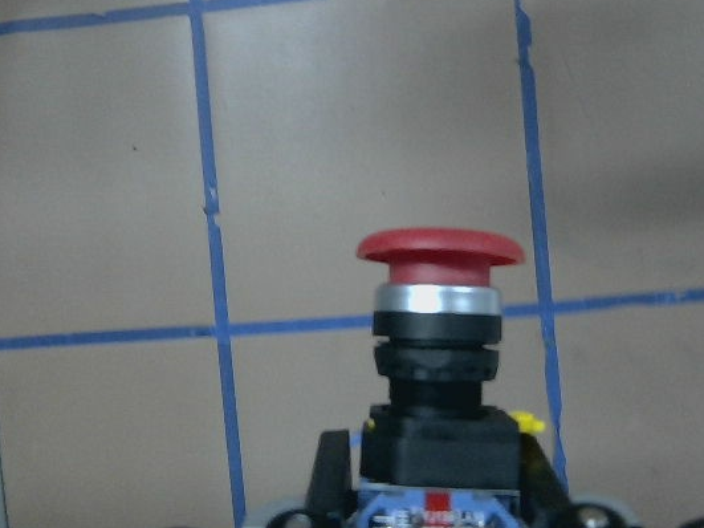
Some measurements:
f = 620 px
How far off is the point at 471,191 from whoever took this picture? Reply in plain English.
Close to 44.4 cm.
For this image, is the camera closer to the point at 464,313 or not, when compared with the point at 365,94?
yes
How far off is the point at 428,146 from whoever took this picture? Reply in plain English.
44.6 cm or so.
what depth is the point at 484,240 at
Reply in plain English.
The camera is 13.9 cm from the point at 484,240.
